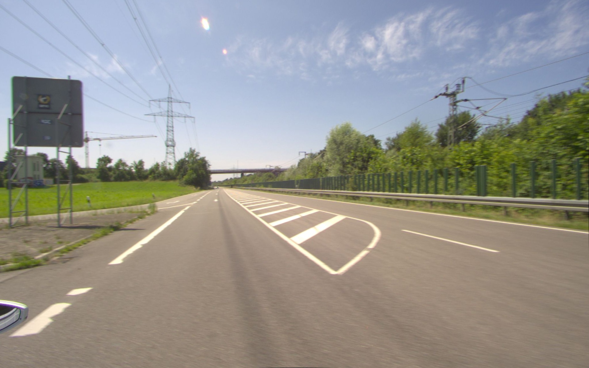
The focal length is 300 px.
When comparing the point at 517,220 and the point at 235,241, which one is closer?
the point at 235,241

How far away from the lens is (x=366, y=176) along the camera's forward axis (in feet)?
84.6

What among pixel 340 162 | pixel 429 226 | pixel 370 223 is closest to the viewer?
pixel 429 226

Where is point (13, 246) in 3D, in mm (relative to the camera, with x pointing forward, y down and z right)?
(7323, 1319, -6839)

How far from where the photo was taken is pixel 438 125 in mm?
56379

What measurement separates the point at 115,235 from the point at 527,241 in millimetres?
11178

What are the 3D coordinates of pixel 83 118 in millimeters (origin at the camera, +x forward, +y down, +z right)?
(11908, -2692, -8361)

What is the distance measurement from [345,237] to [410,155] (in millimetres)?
14706

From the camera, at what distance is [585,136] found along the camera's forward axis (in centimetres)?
1076

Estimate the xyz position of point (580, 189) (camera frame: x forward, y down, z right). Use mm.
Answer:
(8876, -19, 8427)

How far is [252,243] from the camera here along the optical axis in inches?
306

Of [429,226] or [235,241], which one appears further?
[429,226]

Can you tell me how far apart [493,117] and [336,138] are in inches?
543

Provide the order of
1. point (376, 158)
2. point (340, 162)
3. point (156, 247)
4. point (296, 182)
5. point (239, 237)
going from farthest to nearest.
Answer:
point (296, 182)
point (340, 162)
point (376, 158)
point (239, 237)
point (156, 247)

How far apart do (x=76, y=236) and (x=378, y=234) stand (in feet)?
28.8

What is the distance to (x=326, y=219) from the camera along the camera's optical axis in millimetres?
11976

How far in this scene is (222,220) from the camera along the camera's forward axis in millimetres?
13128

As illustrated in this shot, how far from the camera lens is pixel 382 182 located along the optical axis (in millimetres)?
23841

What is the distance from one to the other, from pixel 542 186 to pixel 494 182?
2.23 metres

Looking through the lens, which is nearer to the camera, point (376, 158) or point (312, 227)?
point (312, 227)

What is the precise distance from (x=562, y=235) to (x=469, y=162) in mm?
9319

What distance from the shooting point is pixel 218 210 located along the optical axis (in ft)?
60.7

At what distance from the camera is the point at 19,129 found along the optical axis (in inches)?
449
